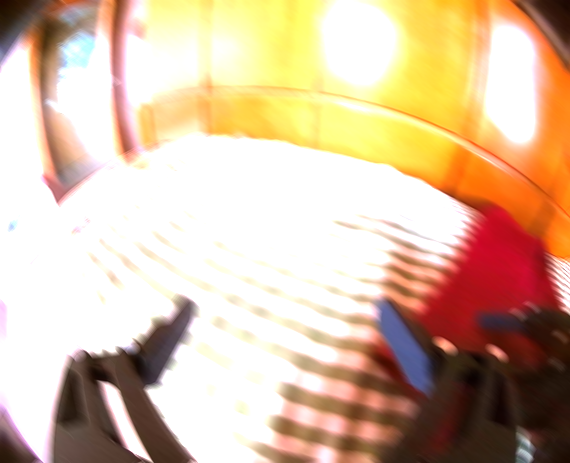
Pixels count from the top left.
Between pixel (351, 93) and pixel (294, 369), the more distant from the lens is pixel (351, 93).
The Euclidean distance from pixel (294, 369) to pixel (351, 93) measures fifty-one centimetres.
